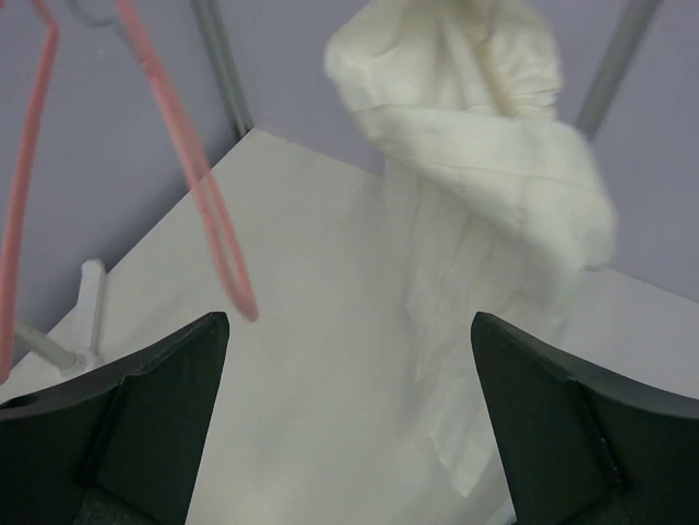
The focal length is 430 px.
[request] What distance separates the skirt at x=492, y=142 from the camera? Answer in a sentence.
[reply] I'd estimate 24.2 centimetres.
[request] For the log: distance between the skirt at x=492, y=142 and the spot at x=400, y=451? Tell me briefly.
[reply] Somewhere around 44.1 centimetres.
[request] need distance the spot at x=133, y=25 to the spot at x=463, y=364
Tell me briefly.
[reply] About 62.2 centimetres apart.
[request] Quick one: the spot at x=450, y=424 nearer the lens than the spot at x=400, y=451? Reply YES or NO.
[reply] YES
[request] Which object has the greater depth, the spot at x=379, y=339 or the spot at x=623, y=54? Answer in a sentence.
[reply] The spot at x=379, y=339 is further away.
[request] Assess if the spot at x=267, y=441 is at a larger distance from the camera than the spot at x=463, y=364. Reply YES or NO.
[reply] YES
